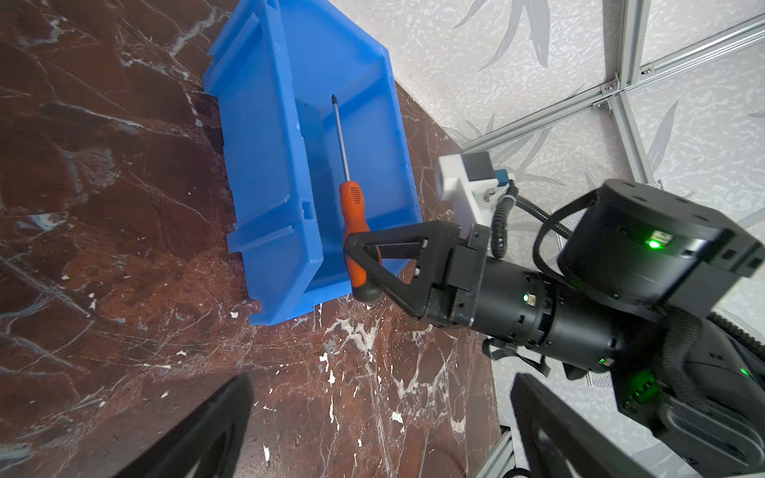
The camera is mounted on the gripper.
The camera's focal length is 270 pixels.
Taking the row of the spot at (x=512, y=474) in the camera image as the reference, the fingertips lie above it.
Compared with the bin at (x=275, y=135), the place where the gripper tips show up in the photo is lower.
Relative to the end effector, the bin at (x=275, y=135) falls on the left.
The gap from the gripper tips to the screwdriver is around 4.8 in.
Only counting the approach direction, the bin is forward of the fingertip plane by 5.3 in.
